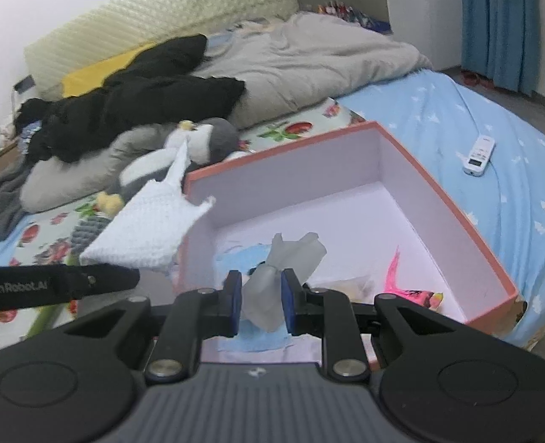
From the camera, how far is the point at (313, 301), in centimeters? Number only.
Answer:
11.2
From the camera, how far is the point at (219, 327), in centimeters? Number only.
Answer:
10.1
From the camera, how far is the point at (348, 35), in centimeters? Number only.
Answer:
98.4
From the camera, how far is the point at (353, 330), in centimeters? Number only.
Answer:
8.2
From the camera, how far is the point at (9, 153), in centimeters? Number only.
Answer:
140.1
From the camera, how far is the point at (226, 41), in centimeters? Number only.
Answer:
107.0
